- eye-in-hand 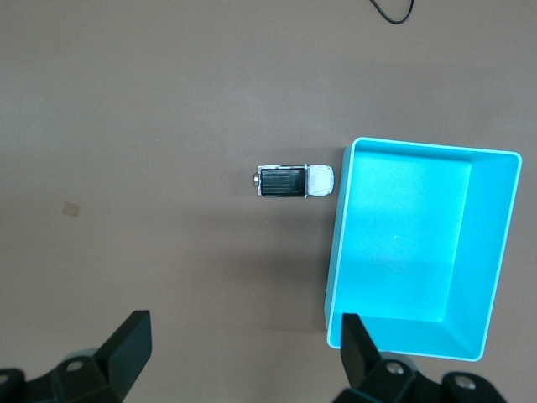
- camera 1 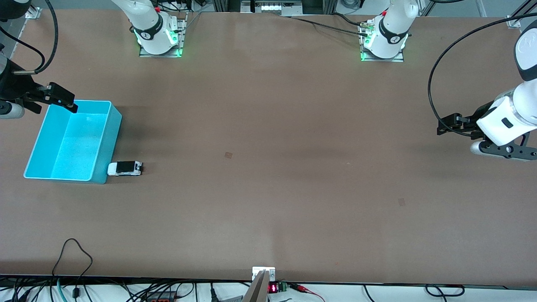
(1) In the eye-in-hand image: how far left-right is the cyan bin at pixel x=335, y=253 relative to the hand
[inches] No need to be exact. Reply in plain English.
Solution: Estimate: 5 inches right.
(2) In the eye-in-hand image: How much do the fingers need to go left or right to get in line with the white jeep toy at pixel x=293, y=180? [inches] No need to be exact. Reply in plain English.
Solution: Something like 2 inches right.
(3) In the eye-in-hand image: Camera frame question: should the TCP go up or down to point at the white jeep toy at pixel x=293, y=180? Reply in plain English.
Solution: Head up to aim at the white jeep toy at pixel x=293, y=180.
